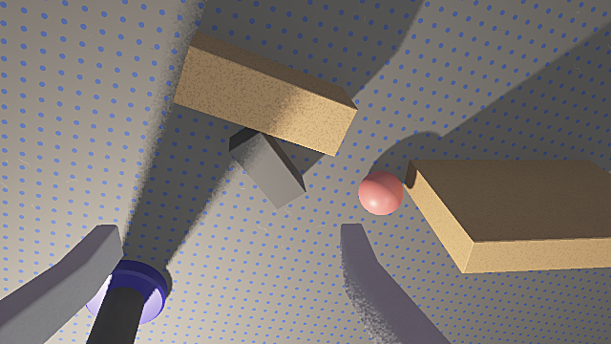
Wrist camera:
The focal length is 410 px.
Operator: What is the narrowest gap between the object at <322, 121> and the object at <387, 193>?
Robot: 67mm
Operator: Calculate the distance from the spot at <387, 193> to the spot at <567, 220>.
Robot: 163mm
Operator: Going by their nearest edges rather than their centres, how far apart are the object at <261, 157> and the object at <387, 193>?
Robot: 60mm
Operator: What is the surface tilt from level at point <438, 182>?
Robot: 90 degrees
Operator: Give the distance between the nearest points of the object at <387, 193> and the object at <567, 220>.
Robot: 12mm
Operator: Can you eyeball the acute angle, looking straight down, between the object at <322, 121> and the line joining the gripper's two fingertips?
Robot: 23 degrees
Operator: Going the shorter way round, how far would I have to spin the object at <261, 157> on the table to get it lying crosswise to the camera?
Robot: 58 degrees
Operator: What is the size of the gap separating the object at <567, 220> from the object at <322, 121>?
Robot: 107mm
